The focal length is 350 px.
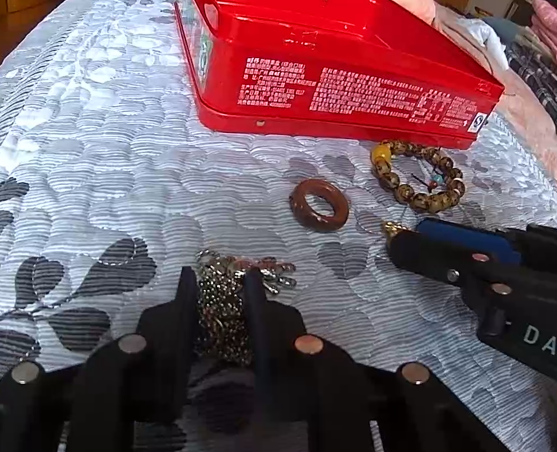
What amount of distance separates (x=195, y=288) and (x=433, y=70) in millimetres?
196

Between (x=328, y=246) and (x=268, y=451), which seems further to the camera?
(x=328, y=246)

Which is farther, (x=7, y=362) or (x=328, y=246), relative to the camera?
(x=328, y=246)

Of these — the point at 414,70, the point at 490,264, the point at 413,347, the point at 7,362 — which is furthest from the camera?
the point at 414,70

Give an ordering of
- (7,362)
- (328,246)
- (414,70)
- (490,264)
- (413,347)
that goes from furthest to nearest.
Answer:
1. (414,70)
2. (328,246)
3. (413,347)
4. (490,264)
5. (7,362)

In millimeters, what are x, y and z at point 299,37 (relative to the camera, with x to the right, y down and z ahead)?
(13, -92, 157)

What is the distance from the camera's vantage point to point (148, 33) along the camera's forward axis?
0.849ft

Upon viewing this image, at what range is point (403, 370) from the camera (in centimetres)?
7.5

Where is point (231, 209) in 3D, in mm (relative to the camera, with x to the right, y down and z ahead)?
(-21, -7, 157)

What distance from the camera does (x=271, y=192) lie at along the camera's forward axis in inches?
6.76

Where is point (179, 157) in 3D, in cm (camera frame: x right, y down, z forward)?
(-4.9, -3.4, 16.9)

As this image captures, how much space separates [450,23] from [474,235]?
1.06m

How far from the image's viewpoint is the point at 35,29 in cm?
22.7

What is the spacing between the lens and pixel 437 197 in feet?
0.64

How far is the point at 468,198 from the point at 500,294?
151 mm

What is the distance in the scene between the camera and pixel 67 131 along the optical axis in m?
0.16

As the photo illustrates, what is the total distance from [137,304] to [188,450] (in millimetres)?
54

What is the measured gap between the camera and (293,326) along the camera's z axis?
93 millimetres

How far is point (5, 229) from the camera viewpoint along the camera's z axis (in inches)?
4.40

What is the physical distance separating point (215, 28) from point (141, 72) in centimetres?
9.0

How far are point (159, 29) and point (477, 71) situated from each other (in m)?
0.30

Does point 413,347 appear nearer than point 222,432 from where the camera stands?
No

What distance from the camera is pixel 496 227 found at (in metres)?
0.21
